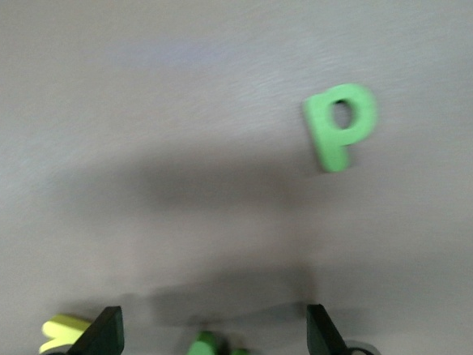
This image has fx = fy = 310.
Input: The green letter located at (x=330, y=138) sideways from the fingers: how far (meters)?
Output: Right: 0.050 meters
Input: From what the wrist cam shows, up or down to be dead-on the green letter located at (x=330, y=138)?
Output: Up
